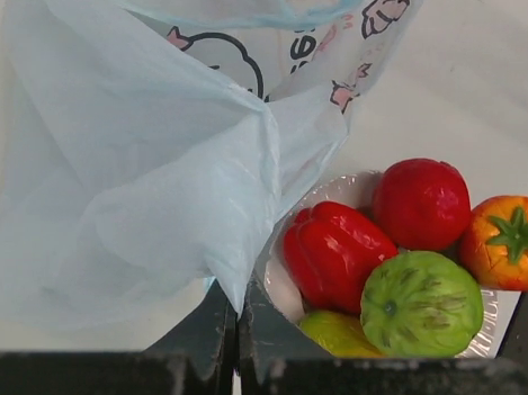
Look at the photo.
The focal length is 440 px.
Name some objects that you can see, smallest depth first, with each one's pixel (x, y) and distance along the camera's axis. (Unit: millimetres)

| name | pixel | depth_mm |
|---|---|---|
| green cabbage | [418, 304] | 261 |
| red bell pepper | [331, 249] | 326 |
| red tomato | [421, 204] | 333 |

